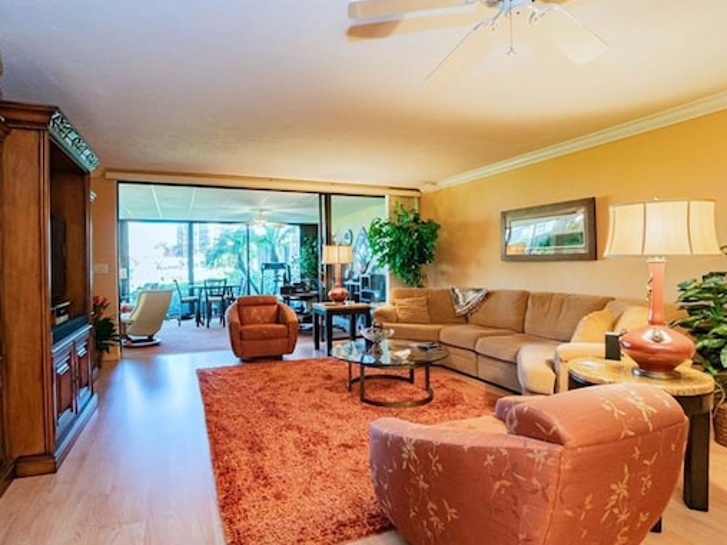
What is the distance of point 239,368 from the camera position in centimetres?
472

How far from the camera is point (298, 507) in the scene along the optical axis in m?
2.06

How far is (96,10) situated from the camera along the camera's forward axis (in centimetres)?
189

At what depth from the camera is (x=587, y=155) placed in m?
4.30

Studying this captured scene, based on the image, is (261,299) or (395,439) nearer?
(395,439)

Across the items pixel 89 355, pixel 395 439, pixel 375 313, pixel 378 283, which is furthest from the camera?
pixel 378 283

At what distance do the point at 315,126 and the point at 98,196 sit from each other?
10.8 ft

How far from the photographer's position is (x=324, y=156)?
4.70 meters

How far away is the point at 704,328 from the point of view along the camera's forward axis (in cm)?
307

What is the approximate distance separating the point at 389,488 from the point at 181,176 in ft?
16.4

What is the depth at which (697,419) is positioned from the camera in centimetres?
208

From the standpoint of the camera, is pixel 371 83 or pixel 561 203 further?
pixel 561 203

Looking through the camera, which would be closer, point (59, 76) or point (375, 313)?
point (59, 76)

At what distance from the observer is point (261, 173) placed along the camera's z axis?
5.54m

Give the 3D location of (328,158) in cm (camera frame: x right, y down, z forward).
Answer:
(-41, -129, 477)

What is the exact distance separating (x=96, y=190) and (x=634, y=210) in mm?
5611

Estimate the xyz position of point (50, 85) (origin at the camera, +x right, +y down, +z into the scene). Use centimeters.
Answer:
(-205, -123, 266)

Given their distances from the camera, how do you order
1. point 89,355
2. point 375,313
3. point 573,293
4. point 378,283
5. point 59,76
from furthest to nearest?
point 378,283
point 375,313
point 573,293
point 89,355
point 59,76

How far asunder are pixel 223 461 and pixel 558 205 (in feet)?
13.0

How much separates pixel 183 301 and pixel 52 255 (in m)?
6.18

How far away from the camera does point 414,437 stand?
60.4 inches

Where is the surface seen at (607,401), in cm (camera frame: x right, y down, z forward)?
(71, 38, 130)

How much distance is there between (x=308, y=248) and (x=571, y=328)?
6.15 metres
